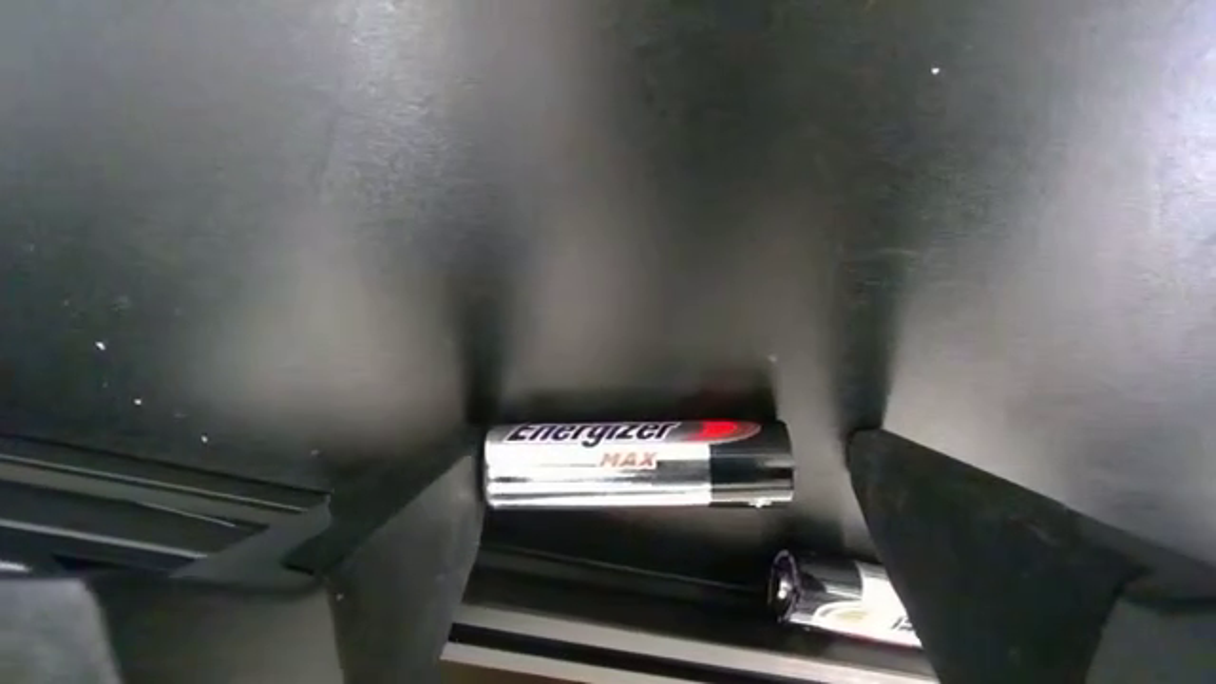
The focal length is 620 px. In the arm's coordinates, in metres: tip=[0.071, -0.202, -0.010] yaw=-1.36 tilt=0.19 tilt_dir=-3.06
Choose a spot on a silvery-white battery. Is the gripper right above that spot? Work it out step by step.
Silvery-white battery: at (665, 462)
Spot straight below the gripper: (670, 455)
Gap right in the image ≈ -0.001 m
Gap up in the image ≈ 0.005 m
Image right, in the arm's axes = (cos(yaw), sin(yaw)) = (cos(-1.36), sin(-1.36)) = (0.209, -0.978)
Image up, in the arm's axes = (-sin(yaw), cos(yaw)) = (0.978, 0.209)
Move = gap right * image right + gap up * image up = -0.001 * (0.209, -0.978) + 0.005 * (0.978, 0.209) = (0.005, 0.002) m
Target = tip + move = (0.071, -0.202) + (0.005, 0.002) = (0.076, -0.200) m
Length of the move = sqrt(0.005^2 + 0.002^2) = 0.005 m
Lined up (within 0.02 m)? 0.005 < 0.02, so yes
